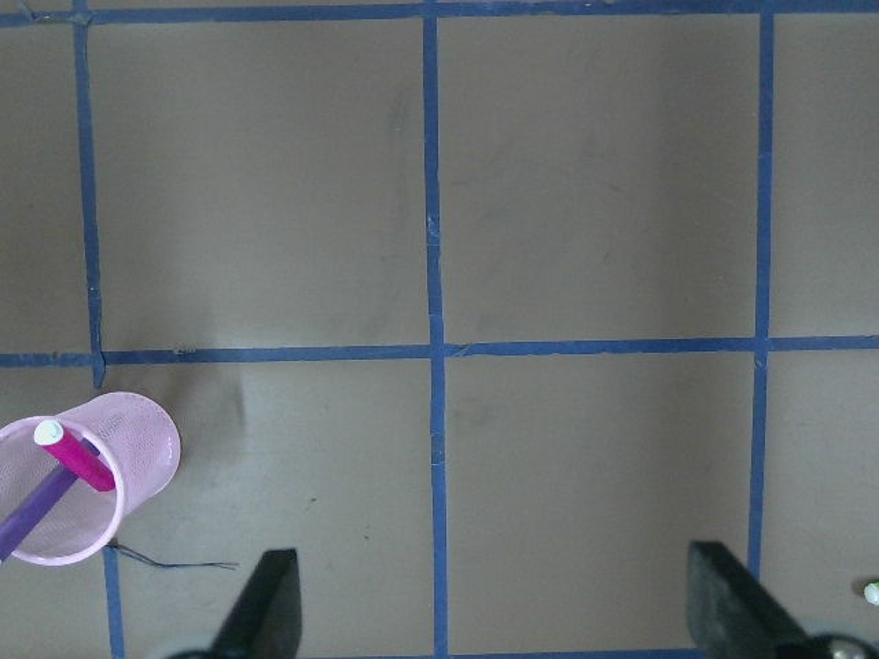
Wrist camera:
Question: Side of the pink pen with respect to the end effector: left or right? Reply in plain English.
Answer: The pink pen lies to the gripper's left.

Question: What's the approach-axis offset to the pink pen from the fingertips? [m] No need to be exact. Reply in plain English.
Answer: Projected onto the approach axis, the distance from the fingertips to the pink pen comes to 0.19 m.

